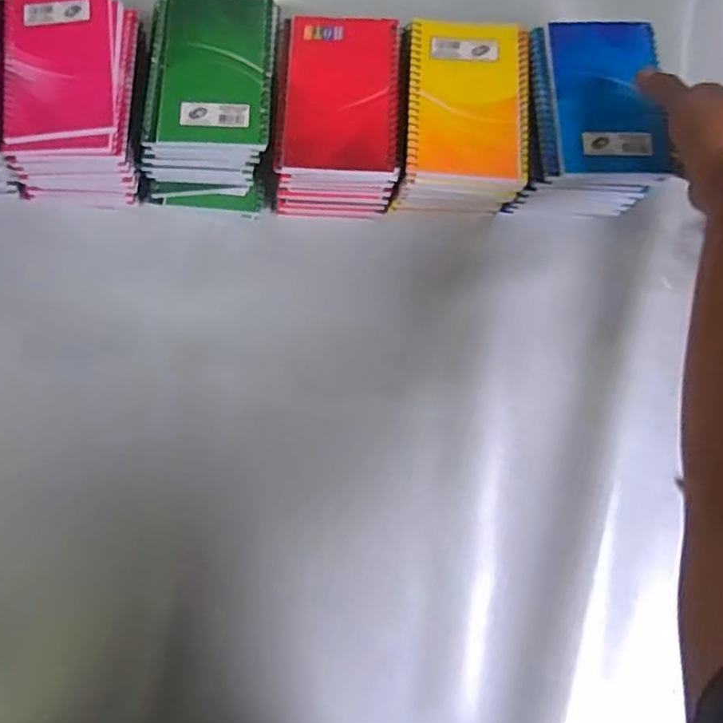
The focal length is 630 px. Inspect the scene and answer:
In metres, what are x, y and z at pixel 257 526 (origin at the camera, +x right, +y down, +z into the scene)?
(-0.083, 0.122, 0.491)

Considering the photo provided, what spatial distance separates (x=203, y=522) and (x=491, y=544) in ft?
0.702

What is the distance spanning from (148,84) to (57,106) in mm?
68

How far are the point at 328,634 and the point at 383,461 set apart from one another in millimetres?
127

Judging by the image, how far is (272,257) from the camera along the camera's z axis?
0.508 metres

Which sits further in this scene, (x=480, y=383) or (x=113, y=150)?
(x=480, y=383)

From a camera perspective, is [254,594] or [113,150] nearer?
[113,150]

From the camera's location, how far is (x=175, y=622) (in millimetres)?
472

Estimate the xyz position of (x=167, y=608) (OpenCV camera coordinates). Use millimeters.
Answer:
(-146, 179, 475)

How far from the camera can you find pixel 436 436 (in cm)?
49.9

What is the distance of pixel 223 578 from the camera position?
0.483 m

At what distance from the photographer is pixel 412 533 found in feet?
1.616

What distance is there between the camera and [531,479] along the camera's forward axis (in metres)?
0.491

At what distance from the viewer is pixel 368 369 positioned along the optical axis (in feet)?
1.651

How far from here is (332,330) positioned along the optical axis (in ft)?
1.657

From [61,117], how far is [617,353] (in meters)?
0.448

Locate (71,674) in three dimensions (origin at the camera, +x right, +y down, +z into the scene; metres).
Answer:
(-0.207, 0.218, 0.453)

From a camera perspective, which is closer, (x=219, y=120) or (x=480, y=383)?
(x=219, y=120)

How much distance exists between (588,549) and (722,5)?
0.501 metres

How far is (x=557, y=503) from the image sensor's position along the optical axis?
0.485m

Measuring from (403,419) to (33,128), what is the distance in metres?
0.351
